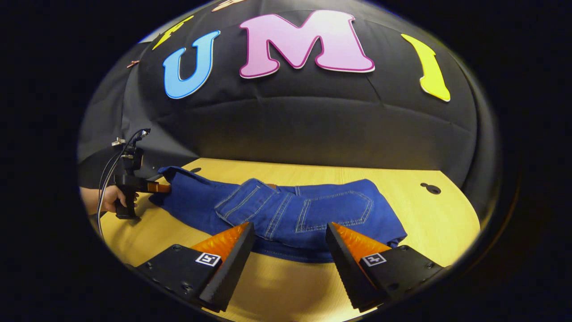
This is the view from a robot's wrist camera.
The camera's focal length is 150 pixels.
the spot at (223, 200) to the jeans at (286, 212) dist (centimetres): 12
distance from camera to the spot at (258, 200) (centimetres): 26
